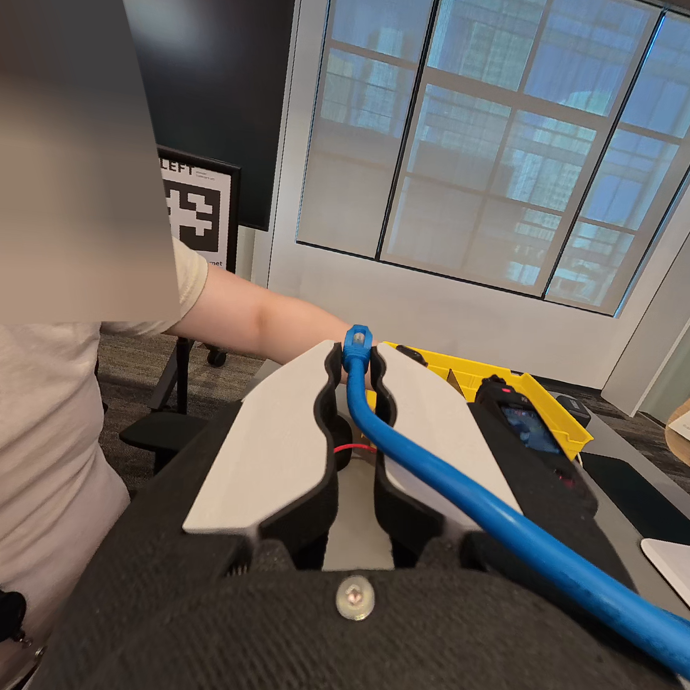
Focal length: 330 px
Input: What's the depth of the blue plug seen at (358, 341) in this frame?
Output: It's 13.8 centimeters away.
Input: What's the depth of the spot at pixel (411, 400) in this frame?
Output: It's 9.4 centimeters away.
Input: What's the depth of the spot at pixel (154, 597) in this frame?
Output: It's 5.3 centimeters away.
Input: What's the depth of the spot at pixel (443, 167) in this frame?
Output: It's 272.7 centimeters away.
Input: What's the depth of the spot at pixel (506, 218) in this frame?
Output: It's 282.3 centimeters away.
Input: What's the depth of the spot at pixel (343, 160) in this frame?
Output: It's 273.8 centimeters away.
